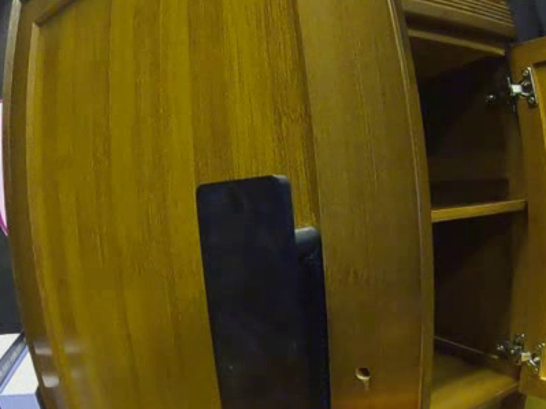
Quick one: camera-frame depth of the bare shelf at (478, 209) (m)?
0.432 m or so.
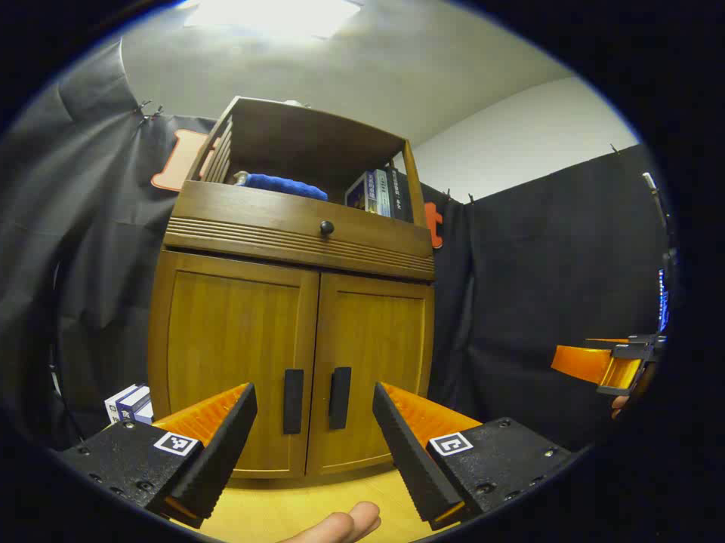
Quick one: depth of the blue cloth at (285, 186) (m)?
0.439 m or so.
